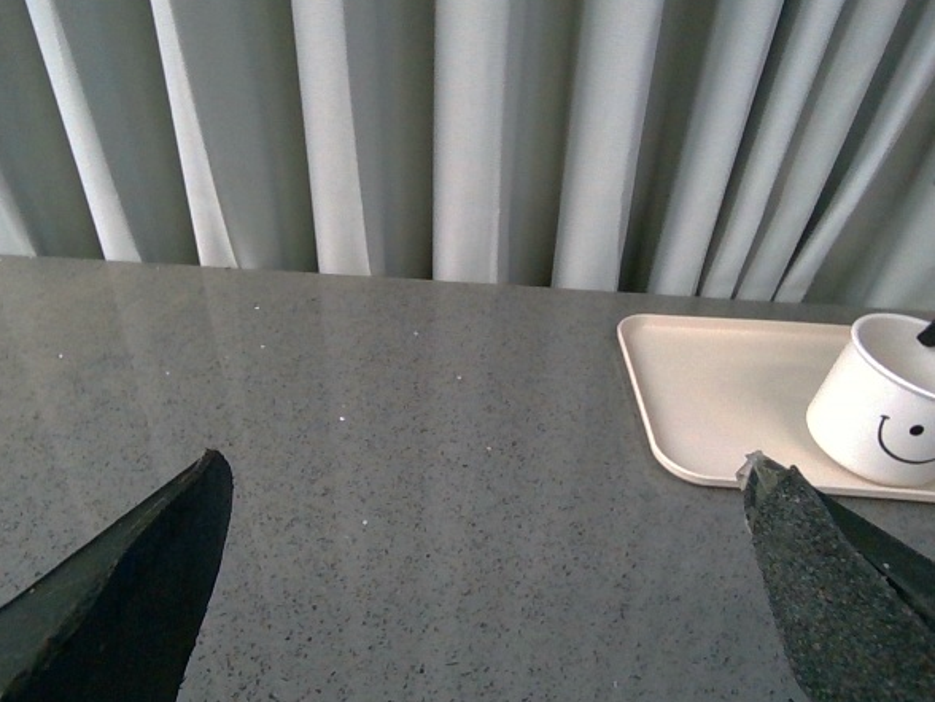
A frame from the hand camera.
**Question:** Report fingertip-to-mug @ (873,405) range. (in centimeters) Leave out the unit.
**Answer:** 42.1

